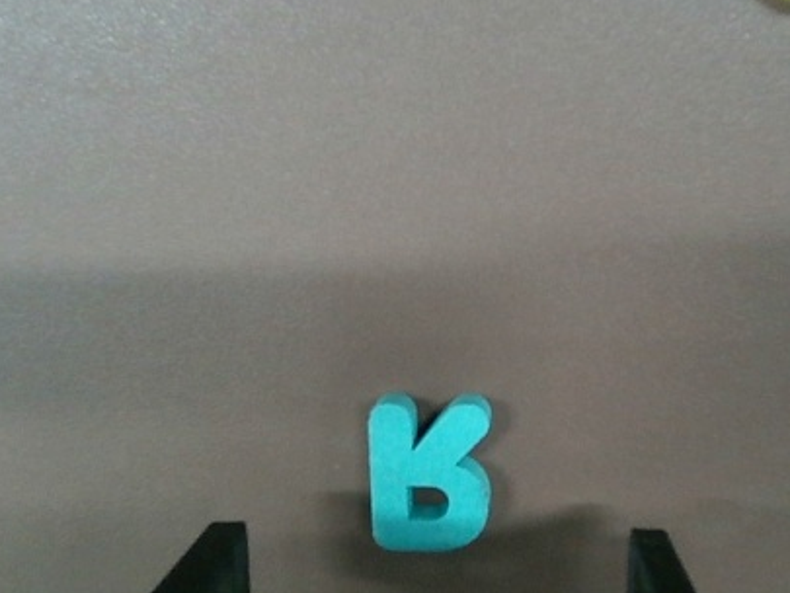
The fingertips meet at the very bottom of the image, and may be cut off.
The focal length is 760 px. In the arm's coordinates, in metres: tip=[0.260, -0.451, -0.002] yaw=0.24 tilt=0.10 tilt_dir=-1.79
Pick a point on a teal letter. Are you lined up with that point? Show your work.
Teal letter: at (408, 465)
Going straight down, the gripper lands at: (442, 556)
Gap right in the picture: about -0.005 m
Gap up in the picture: about 0.026 m
Picture right, in the arm's axes = (cos(yaw), sin(yaw)) = (cos(0.24), sin(0.24)) = (0.971, 0.238)
Picture up, in the arm's axes = (-sin(yaw), cos(yaw)) = (-0.238, 0.971)
Move = gap right * picture right + gap up * picture up = -0.005 * (0.971, 0.238) + 0.026 * (-0.238, 0.971) = (-0.011, 0.024) m
New position = tip + move = (0.260, -0.451) + (-0.011, 0.024) = (0.249, -0.427) m
Length of the move = sqrt((-0.011)^2 + 0.024^2) = 0.026 m
Lined up (within 0.02 m)? 0.026 >= 0.02, so no
